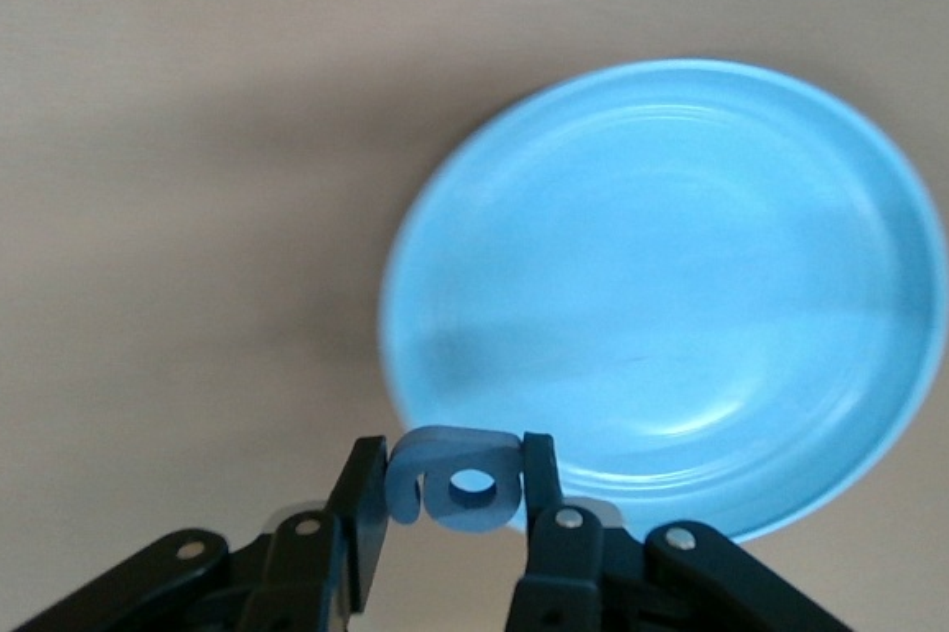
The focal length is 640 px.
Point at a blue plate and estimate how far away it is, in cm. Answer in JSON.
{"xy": [675, 270], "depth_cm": 23.8}
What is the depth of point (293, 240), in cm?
24.4
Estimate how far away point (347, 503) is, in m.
0.126
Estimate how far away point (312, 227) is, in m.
0.242
